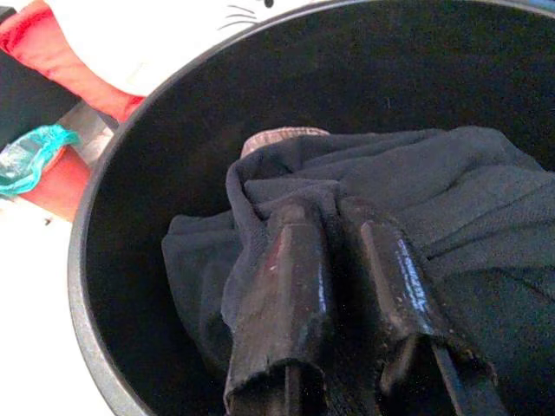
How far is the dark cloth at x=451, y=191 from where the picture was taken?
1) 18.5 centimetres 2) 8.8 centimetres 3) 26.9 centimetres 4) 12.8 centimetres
4
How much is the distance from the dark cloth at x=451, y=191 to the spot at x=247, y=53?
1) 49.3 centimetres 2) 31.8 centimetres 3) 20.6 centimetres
3
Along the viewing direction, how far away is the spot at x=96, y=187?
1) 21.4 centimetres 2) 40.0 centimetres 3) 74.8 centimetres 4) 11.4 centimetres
1
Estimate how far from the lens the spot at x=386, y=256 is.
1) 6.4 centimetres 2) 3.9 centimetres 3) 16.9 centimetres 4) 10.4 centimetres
1
